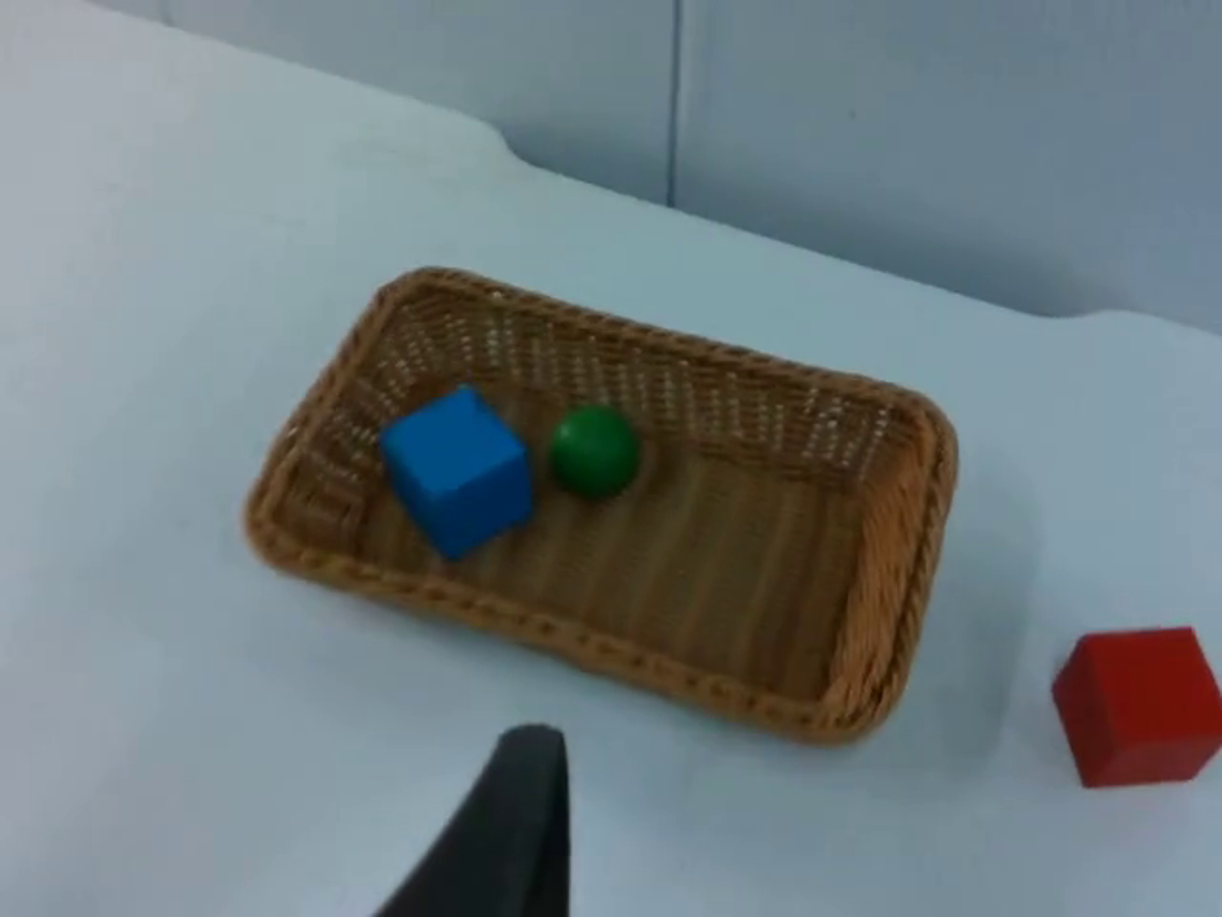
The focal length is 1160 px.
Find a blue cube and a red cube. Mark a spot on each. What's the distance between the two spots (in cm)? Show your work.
Blue cube: pixel (459, 470), depth ≈ 51.0 cm
Red cube: pixel (1142, 707), depth ≈ 46.2 cm
Offset across the image ≈ 29.1 cm
Depth offset = 51.0 - 46.2 = 4.8 cm
Total distance = √(offset across the image² + depth offset²) = √(29.1² + 4.8²) = 29.5 cm
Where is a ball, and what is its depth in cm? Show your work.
Position in the image: (596, 449)
Edge pixels: (593, 405), (593, 499)
Apparent size = 499 - 405 = 94 px
Actual size ≈ 4.5 cm
Distance = focal length × actual size / apparent size = 1160 × 4.5 / 94 = 55.5 cm
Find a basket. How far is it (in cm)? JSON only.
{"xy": [571, 640], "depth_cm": 46.2}
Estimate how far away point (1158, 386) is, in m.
0.633
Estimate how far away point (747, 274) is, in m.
0.687
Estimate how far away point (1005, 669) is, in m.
0.526
